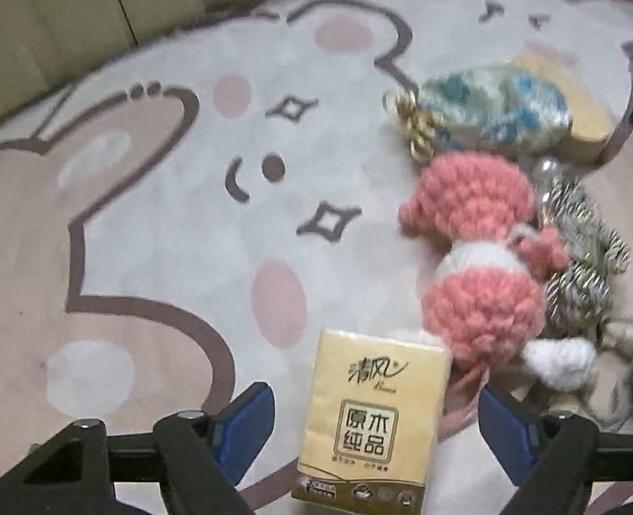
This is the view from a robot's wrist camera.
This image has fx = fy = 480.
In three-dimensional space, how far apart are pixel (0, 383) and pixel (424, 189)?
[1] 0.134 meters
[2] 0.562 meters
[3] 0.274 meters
[3]
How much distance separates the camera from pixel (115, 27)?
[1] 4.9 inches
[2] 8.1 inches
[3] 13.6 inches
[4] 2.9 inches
[3]
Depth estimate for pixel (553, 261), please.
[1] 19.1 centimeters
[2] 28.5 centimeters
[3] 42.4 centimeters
[1]
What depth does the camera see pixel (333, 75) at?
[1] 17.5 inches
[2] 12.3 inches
[2]
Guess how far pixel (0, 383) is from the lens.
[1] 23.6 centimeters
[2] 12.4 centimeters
[1]
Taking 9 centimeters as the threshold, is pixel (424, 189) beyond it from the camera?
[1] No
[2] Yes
[2]
